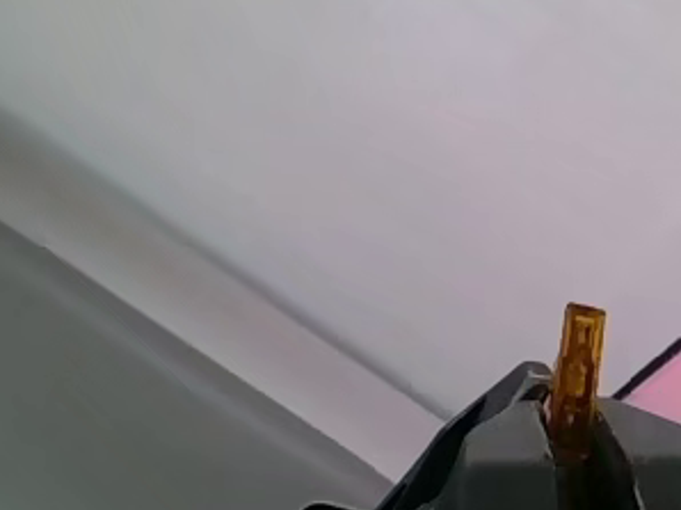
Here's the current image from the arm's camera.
**Question:** Tell me the distance from the camera to the spot at pixel column 334, row 94. [inches] Digits only.
**Answer:** 37.9

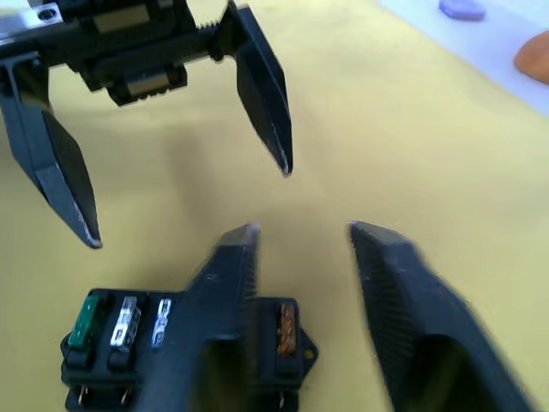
**Question:** Tell me the distance from the camera to the spot at pixel column 386, row 281. [inches] Digits only.
**Answer:** 2.9

